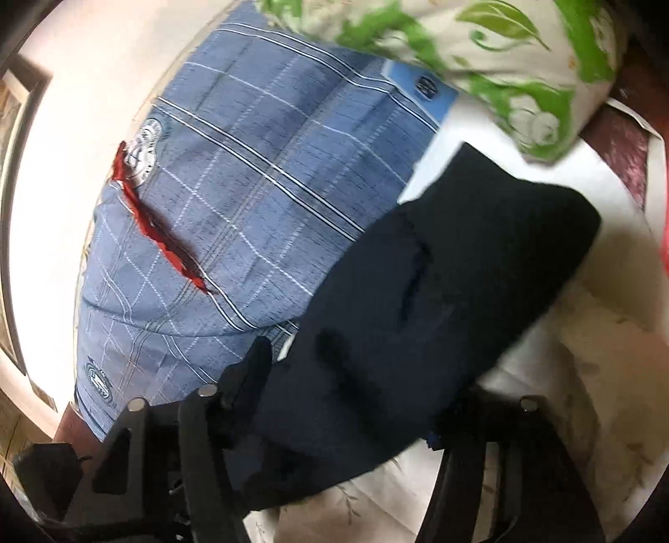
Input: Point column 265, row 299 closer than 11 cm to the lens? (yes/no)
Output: No.
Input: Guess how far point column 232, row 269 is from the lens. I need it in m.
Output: 0.278 m.
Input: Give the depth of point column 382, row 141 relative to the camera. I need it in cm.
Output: 22.8 cm.
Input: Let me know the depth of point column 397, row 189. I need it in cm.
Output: 24.0 cm.
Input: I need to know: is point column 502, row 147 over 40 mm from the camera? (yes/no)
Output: Yes.
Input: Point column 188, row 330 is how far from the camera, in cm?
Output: 29.4 cm.
